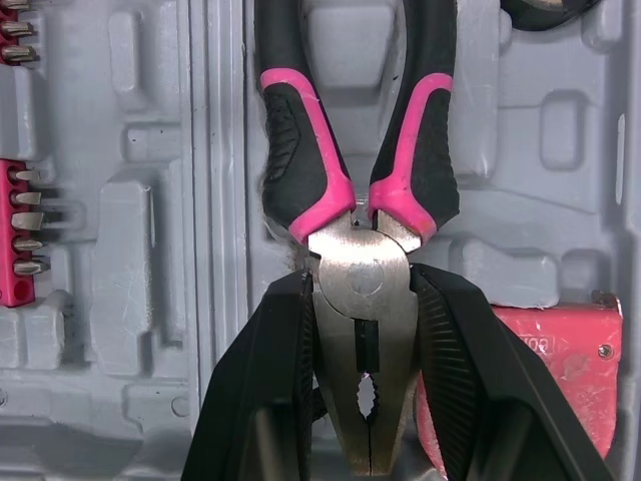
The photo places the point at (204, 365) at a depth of 12.9cm.
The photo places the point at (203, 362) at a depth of 13.0cm.
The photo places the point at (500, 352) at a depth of 6.3cm.
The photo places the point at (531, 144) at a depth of 12.9cm.
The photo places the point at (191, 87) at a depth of 12.7cm.
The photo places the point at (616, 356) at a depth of 11.7cm.
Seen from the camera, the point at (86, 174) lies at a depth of 13.4cm.
